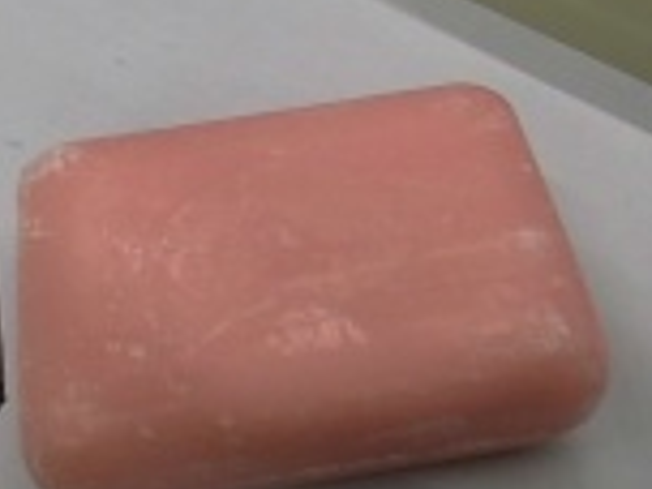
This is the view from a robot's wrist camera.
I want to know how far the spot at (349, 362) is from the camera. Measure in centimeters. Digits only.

11.8

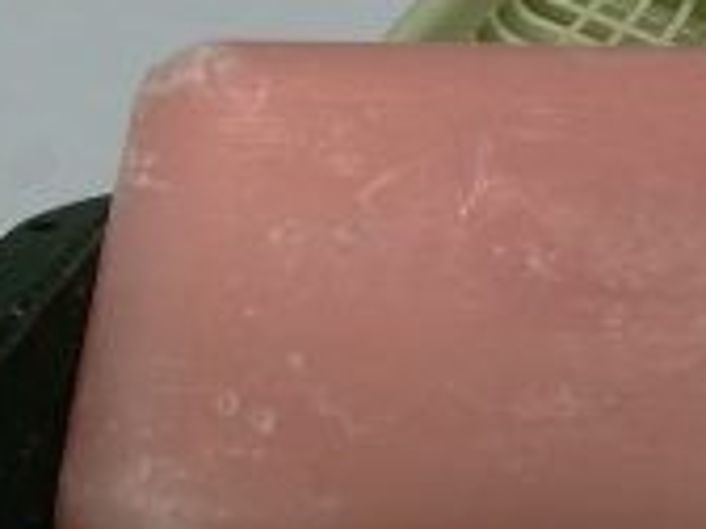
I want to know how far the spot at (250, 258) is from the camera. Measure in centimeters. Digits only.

7.6

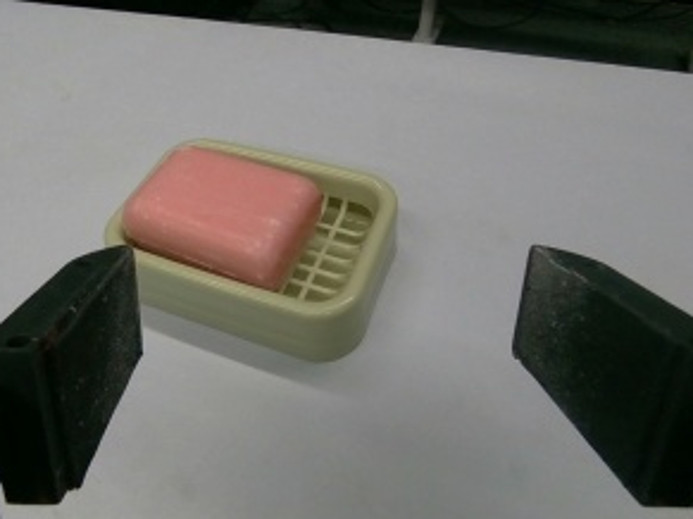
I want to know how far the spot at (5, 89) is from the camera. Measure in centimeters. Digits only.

35.1

